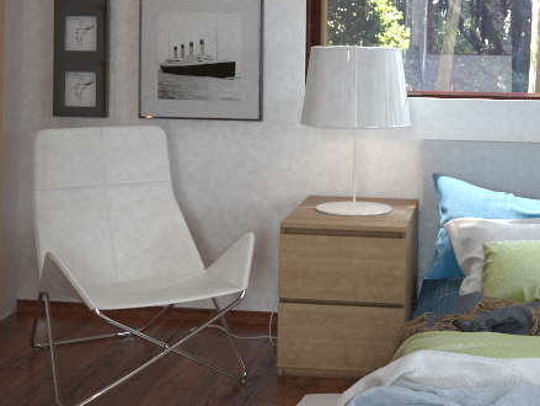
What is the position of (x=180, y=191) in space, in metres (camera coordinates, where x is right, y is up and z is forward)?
(-0.36, 0.05, 4.40)

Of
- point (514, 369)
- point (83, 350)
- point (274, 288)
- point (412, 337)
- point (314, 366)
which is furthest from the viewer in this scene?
point (274, 288)

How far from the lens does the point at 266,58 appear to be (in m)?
4.24

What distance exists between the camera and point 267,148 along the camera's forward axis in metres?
4.30

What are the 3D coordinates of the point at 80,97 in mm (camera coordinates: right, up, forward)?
(-764, 428, 4391)

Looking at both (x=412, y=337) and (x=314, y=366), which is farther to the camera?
(x=314, y=366)

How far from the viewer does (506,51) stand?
4.18m

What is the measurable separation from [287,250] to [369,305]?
1.08 ft

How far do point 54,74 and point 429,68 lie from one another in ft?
4.97

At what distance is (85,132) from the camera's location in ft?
12.9

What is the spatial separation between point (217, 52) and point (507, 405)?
2.28m

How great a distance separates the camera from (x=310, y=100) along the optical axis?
12.4ft

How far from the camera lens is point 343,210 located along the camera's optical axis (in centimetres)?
385

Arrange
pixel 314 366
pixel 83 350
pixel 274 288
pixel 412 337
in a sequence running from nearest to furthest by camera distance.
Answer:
1. pixel 412 337
2. pixel 314 366
3. pixel 83 350
4. pixel 274 288

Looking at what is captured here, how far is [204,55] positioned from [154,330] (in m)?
1.07

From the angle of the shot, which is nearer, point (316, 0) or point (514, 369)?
point (514, 369)

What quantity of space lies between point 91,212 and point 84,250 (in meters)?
0.14

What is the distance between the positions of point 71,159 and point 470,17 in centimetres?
163

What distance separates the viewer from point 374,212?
12.6 ft

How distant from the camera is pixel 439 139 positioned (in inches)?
163

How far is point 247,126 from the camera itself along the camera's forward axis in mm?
4297

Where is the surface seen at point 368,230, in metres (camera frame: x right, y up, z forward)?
(0.33, -0.09, 3.62)
